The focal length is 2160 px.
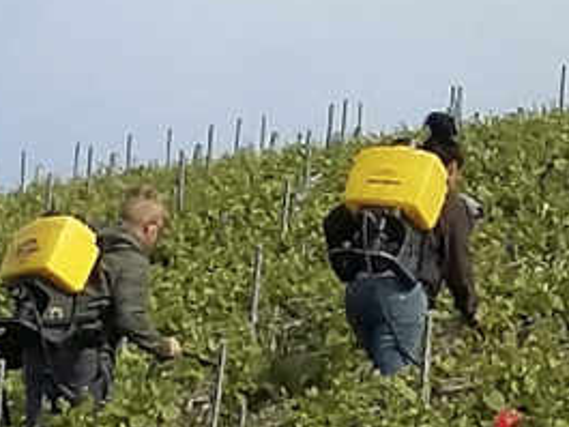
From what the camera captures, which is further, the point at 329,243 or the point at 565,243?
the point at 565,243

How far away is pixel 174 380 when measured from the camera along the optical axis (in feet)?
38.9

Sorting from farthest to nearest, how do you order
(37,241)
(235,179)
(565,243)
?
(235,179) → (565,243) → (37,241)

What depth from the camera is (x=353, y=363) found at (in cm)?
1164

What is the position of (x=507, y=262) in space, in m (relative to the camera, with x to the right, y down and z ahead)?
(1.39, 0.31, 13.48)

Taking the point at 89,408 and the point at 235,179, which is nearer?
the point at 89,408

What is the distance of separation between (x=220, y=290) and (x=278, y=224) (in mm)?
2269

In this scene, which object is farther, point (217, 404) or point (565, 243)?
point (565, 243)

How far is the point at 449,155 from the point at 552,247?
318cm

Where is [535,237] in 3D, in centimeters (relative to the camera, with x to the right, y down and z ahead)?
(161, 15, 1381)

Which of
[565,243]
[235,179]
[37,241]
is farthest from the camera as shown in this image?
[235,179]

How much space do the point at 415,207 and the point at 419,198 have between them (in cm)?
6

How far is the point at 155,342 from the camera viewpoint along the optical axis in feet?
33.3

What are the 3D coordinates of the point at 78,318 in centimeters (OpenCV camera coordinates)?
(-96, 49, 1016)

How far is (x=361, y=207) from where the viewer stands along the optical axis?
33.3 ft

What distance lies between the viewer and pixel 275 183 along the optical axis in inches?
678

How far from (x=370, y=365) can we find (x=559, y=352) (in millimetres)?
948

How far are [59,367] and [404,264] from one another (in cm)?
173

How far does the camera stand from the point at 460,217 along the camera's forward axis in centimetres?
1036

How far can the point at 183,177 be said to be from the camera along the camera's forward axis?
711 inches

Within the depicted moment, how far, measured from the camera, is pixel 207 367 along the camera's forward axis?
12.2 meters

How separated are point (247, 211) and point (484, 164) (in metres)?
1.83

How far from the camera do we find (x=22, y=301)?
10237mm
